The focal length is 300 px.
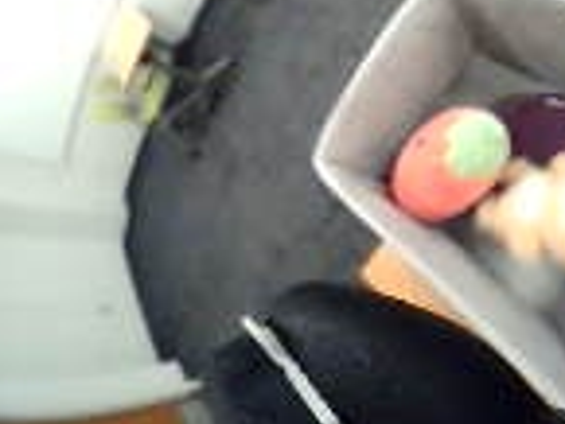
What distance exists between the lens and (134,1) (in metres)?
2.000

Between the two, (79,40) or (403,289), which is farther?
(79,40)

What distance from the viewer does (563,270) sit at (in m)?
0.265

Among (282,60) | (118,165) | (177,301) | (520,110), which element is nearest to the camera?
(520,110)

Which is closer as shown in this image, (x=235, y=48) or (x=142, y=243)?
(x=235, y=48)

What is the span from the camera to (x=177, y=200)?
2331 mm

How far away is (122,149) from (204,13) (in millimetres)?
1633

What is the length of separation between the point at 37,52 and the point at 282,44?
6.929 ft

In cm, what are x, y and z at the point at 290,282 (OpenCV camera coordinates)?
(3.7, 35.3, 152.8)

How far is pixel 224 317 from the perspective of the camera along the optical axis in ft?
6.130

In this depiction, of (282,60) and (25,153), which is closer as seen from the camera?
(282,60)

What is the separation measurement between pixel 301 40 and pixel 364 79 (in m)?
1.511

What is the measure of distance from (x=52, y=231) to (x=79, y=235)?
293mm

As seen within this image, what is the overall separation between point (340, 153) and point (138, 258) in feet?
9.399

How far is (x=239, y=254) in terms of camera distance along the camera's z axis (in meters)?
1.796

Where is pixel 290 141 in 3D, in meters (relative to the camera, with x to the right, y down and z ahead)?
(0.041, -0.370, 1.574)

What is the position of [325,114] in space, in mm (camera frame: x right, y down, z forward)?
(211, -475, 1419)

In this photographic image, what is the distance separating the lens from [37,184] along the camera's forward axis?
8.344 feet

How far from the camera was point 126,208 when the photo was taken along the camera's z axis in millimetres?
3123

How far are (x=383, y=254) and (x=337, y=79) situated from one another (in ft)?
3.923

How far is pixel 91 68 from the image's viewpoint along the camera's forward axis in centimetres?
221.4

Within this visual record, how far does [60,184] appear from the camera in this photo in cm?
271.7

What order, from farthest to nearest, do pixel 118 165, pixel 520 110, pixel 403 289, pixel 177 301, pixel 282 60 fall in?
pixel 118 165 > pixel 177 301 > pixel 282 60 > pixel 403 289 > pixel 520 110
